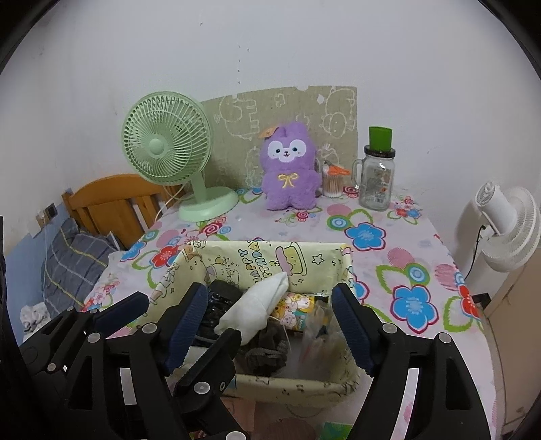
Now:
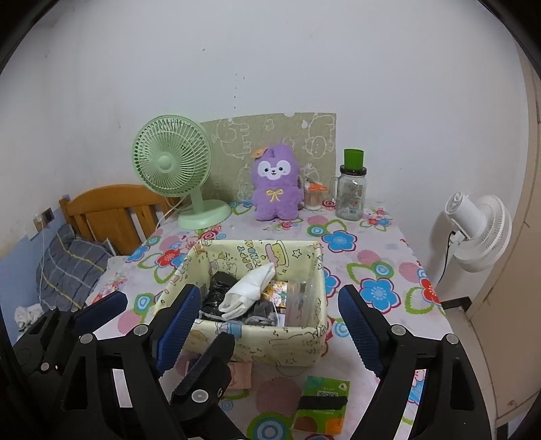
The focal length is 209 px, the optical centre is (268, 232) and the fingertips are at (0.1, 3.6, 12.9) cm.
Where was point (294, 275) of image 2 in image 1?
[313, 286]
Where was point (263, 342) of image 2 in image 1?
[269, 389]
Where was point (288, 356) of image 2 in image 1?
[302, 400]
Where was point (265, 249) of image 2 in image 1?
[275, 254]
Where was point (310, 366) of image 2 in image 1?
[328, 408]
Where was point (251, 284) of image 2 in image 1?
[255, 307]
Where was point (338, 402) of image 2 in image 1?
out of view
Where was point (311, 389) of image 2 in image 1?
[329, 438]
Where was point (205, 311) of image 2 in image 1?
[198, 333]
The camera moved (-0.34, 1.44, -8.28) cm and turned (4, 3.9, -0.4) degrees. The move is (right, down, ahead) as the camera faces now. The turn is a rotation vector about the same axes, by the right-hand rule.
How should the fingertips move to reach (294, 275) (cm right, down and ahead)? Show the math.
Match in image 1: (313, 286)
Lens distortion: small
Corrected for the turn = (313, 286) rotated by (-4, -3.9, 0.4) degrees = (299, 301)
Disparity in y = 301 − 275 = 26 px
Pixels from centre = 301 − 232 = 69 px
Depth = (focal length × move down − pixels from centre × move ahead) / disparity = (209 × 1.44 − 69 × (-8.28)) / 26 = (300.96 − (-571.32)) / 26 = 872.28 / 26 = 33.5 cm
Right of the camera ≈ 4.2 cm
Down from the camera ≈ 7.1 cm
From the fingertips = (right, down, depth) − fingertips = (4.2, 7.1, 33.5) − (0.1, 3.6, 12.9) = (4.1, 3.5, 20.6) cm
Between the fingers? no
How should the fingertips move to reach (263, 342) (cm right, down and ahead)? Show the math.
Match in image 1: (269, 389)
Lens distortion: too large to triangulate
Estimated depth ≈ 19.0 cm
Right of the camera ≈ -0.6 cm
Down from the camera ≈ 11.1 cm
From the fingertips = (right, down, depth) − fingertips = (-0.6, 11.1, 19.0) − (0.1, 3.6, 12.9) = (-0.7, 7.5, 6.1) cm
Between the fingers? no
